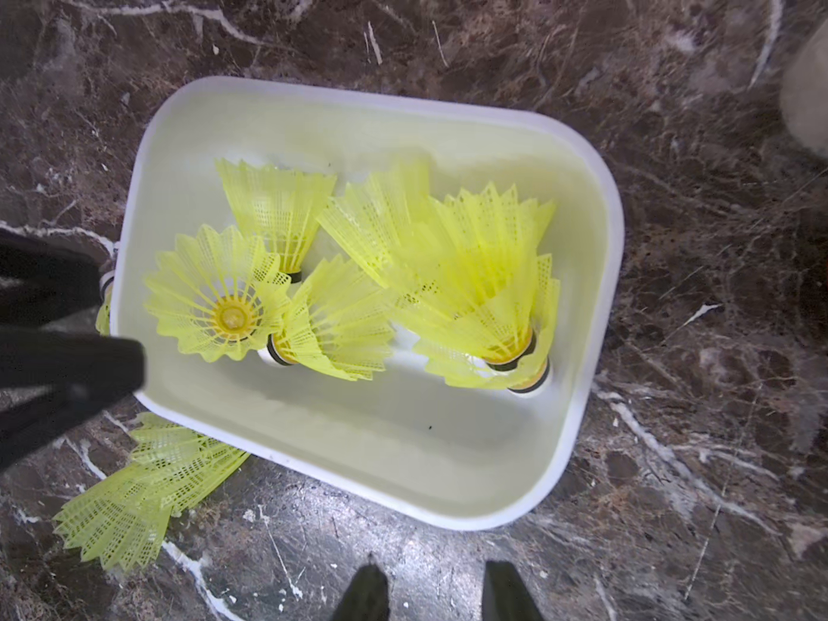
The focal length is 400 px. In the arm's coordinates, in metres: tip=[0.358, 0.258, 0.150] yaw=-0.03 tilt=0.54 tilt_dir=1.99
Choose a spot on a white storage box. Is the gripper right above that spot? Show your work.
White storage box: at (455, 455)
Spot straight below the gripper: (498, 459)
Gap right in the image ≈ -0.025 m
Gap up in the image ≈ 0.000 m
Image right, in the arm's axes = (cos(yaw), sin(yaw)) = (cos(-0.03), sin(-0.03)) = (1.000, -0.030)
Image up, in the arm's axes = (-sin(yaw), cos(yaw)) = (0.030, 1.000)
Move = gap right × image right + gap up × image up = -0.025 × (1.000, -0.030) + 0.000 × (0.030, 1.000) = (-0.025, 0.001) m
Target = tip + move = (0.358, 0.258) + (-0.025, 0.001) = (0.333, 0.259) m
Distance to move = √((-0.025)² + 0.001²) = 0.025 m
Lined up (within 0.02 m)? 0.025 ≥ 0.02, so no
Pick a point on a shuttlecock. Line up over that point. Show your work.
Shuttlecock: at (217, 301)
Spot straight below the gripper: (498, 459)
Gap right in the image ≈ -0.145 m
Gap up in the image ≈ 0.080 m
Image right, in the arm's axes = (cos(yaw), sin(yaw)) = (cos(-0.03), sin(-0.03)) = (1.000, -0.030)
Image up, in the arm's axes = (-sin(yaw), cos(yaw)) = (0.030, 1.000)
Move = gap right × image right + gap up × image up = -0.145 × (1.000, -0.030) + 0.080 × (0.030, 1.000) = (-0.143, 0.084) m
Target = tip + move = (0.358, 0.258) + (-0.143, 0.084) = (0.215, 0.342) m
Distance to move = √((-0.143)² + 0.084²) = 0.166 m
Already lined up (within 0.02 m)? 0.166 ≥ 0.02, so no
